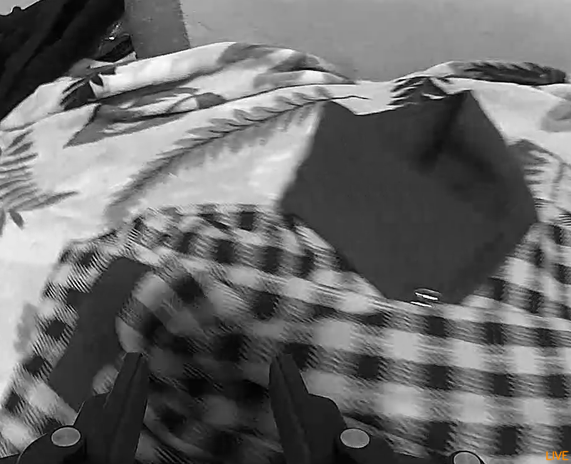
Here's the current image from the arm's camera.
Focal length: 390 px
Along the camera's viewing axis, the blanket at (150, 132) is 0.34 m out.
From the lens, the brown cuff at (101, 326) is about 0.17 m away.
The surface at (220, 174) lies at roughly 0.29 m from the camera.
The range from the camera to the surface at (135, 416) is 0.09 m.
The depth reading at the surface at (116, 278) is 0.19 m.
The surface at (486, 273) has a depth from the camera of 0.20 m.
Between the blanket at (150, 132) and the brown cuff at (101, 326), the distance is 0.23 m.
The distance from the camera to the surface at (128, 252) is 0.21 m.
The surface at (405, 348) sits 0.16 m from the camera.
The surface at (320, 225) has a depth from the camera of 0.21 m.
